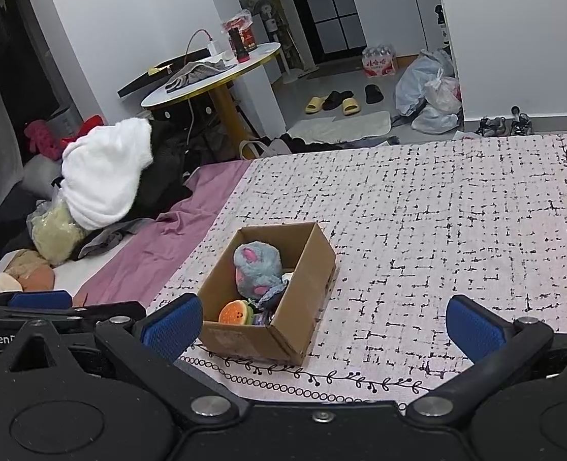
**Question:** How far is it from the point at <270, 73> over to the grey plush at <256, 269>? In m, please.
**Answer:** 3.06 metres

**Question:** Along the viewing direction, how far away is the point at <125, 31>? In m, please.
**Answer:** 1.71 metres

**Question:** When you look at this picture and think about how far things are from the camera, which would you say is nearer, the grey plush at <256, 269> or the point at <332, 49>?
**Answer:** The grey plush at <256, 269>

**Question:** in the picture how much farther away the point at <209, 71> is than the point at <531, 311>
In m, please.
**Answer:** 0.75 metres

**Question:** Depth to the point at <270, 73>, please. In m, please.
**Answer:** 3.25 metres

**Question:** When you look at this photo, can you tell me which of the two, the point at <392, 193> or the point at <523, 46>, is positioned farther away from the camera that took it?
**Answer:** The point at <523, 46>

